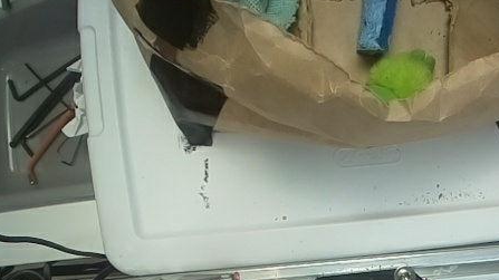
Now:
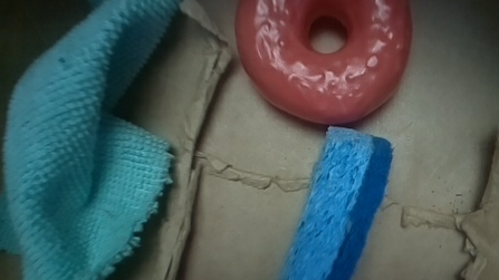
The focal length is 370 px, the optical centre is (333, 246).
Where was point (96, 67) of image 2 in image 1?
out of view
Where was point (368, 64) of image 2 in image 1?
out of view
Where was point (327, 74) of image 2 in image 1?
out of view
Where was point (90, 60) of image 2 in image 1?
out of view
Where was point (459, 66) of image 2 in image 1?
out of view
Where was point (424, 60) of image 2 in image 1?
out of view
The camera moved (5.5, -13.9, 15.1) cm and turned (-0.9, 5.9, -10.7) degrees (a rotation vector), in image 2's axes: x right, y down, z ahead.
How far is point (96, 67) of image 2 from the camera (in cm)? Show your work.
Match in image 1: out of view, so can't triangulate
Depth ≈ 8.1 cm
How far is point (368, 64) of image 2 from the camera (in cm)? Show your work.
Match in image 1: out of view, so can't triangulate
Depth ≈ 9.1 cm
